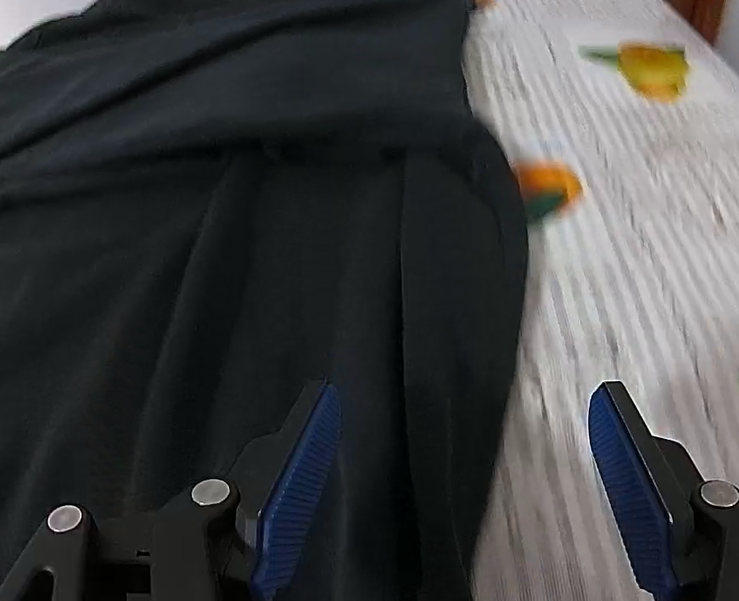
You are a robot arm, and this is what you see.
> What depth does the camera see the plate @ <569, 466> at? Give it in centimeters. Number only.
Not in the image
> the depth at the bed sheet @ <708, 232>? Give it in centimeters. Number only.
19.5
